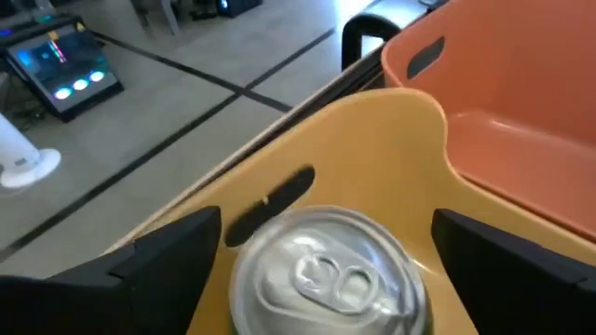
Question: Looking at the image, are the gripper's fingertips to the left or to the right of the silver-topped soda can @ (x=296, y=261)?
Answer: Right

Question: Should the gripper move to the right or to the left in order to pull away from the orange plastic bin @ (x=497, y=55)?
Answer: Left

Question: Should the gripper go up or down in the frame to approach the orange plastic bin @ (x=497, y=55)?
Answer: Up

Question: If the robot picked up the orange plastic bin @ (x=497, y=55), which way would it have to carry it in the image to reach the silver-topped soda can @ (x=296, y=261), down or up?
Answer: Down

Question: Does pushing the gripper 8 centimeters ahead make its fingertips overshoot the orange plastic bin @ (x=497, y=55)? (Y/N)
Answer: N

